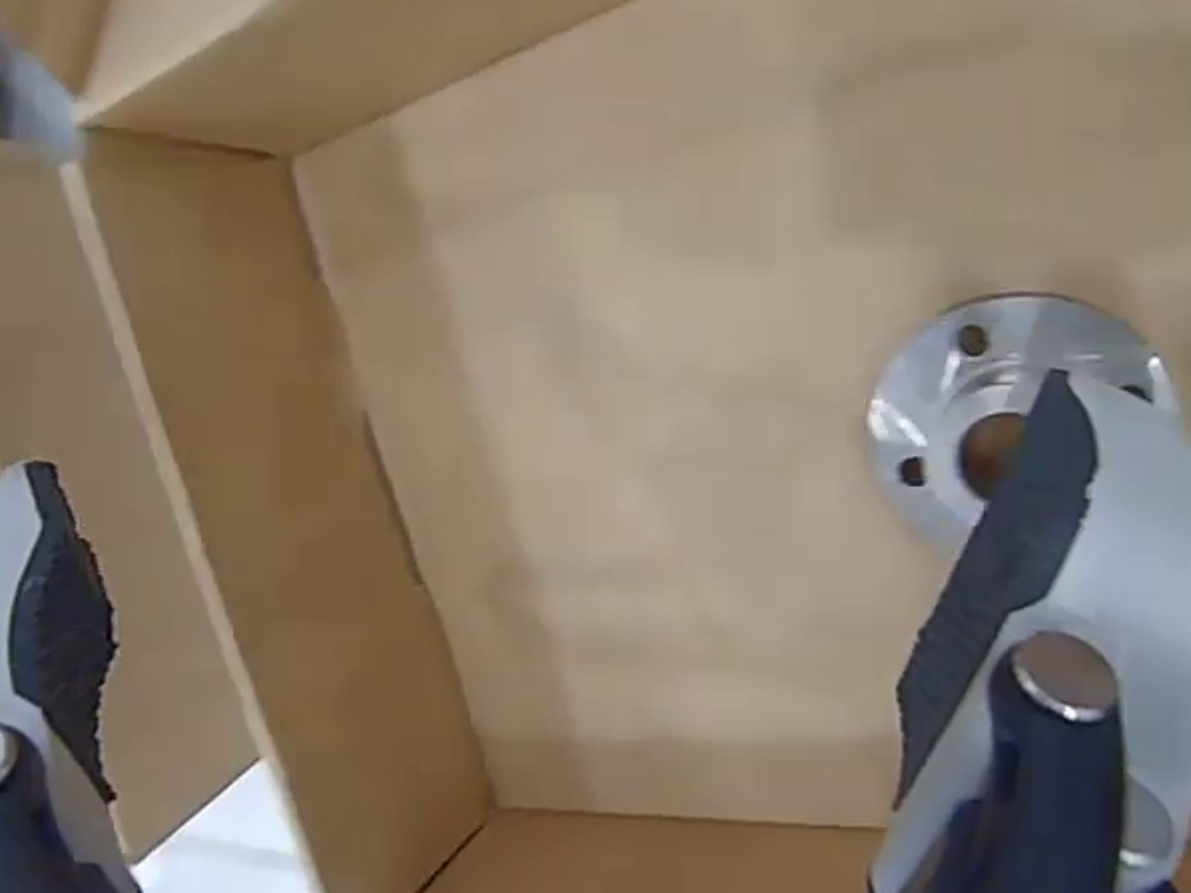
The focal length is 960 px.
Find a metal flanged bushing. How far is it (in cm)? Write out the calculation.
Pixel: (948, 405)
Edge pixels: (876, 476), (1122, 321)
Span in pixels = √((1122 - 876)² + (476 - 321)²) = 291 px
Real span ≈ 5.7 cm
Depth = focal length × real span / span in pixels = 960 × 5.7 / 291 = 18.8 cm
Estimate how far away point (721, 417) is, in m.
0.222
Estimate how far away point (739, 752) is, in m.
0.240
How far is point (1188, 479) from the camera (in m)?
0.089
